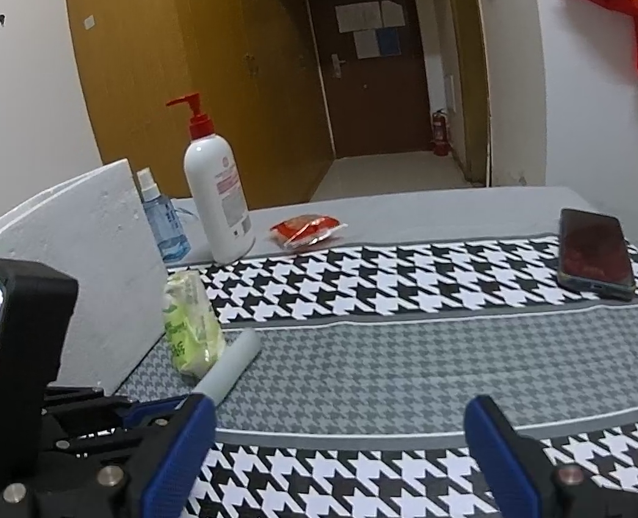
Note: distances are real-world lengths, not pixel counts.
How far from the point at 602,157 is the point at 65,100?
2.182 meters

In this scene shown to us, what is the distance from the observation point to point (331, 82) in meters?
3.565

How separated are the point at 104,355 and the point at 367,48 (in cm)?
382.9

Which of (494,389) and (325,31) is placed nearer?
(494,389)

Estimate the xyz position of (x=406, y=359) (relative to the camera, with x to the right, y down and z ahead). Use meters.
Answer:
(0.060, 0.069, 0.246)

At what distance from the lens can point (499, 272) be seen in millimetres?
314

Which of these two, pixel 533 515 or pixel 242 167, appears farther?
pixel 242 167

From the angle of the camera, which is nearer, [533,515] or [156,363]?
[533,515]

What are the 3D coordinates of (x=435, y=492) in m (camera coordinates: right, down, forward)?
(0.058, 0.117, 0.155)

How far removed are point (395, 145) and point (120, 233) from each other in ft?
12.479

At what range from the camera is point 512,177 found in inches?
61.31

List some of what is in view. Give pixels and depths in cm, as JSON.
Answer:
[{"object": "patterned counter", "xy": [461, 359], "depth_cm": 23.4}]

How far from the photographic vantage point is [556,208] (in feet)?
1.353

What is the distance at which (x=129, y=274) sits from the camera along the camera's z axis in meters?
0.290

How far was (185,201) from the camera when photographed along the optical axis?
154.4cm

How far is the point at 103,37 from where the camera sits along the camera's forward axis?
1238 mm

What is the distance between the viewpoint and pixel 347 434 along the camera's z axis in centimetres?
20.1

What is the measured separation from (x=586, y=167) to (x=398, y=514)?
4.540 ft
